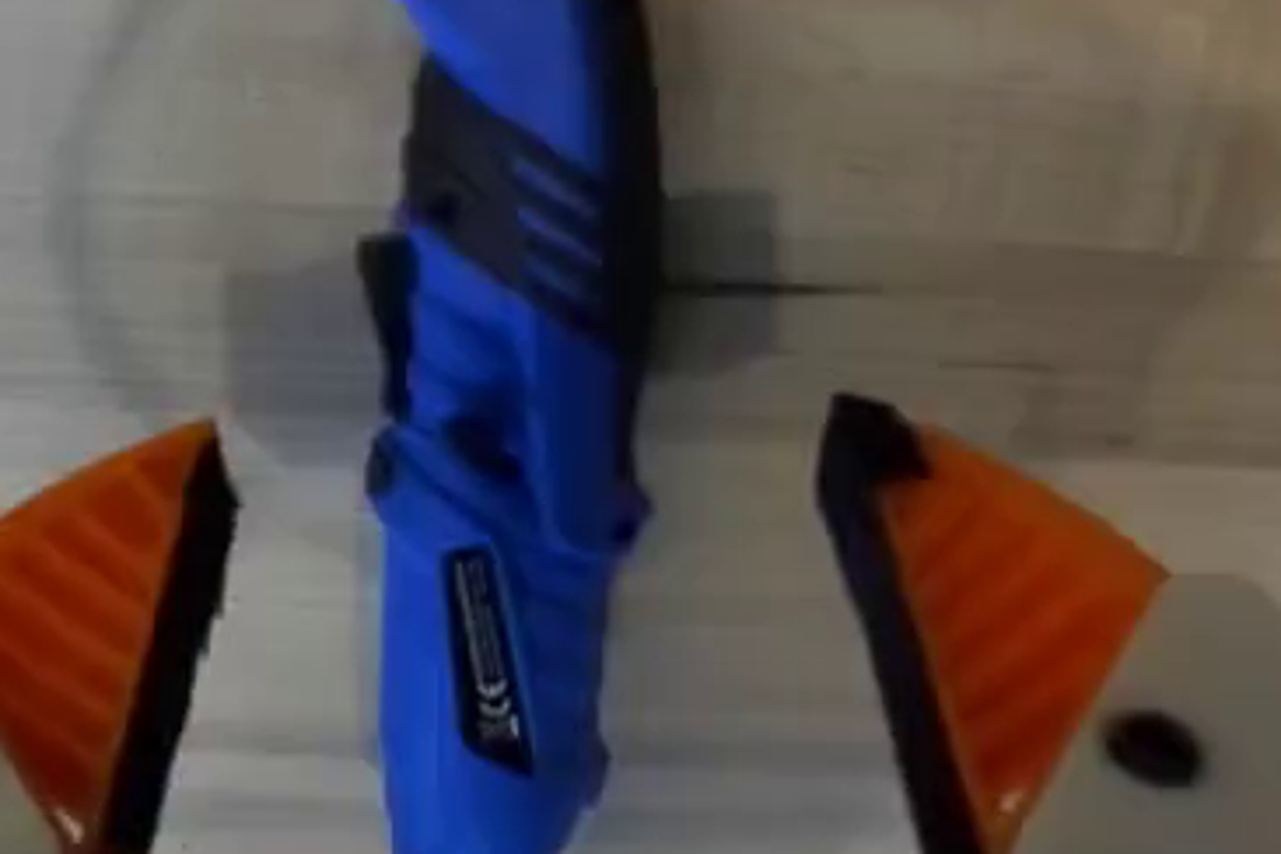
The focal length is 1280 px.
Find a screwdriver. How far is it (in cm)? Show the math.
Location: (498, 435)
Endpoints: (388, 411), (636, 421)
Size in pixels = √((636 − 388)² + (421 − 411)²) = 248 px
Real size ≈ 4.7 cm
Distance from the camera = focal length × real size ÷ size in pixels = 1280 × 4.7 ÷ 248 = 24.3 cm
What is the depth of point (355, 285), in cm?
27.7
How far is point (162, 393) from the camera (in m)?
0.284
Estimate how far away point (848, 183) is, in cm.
27.1
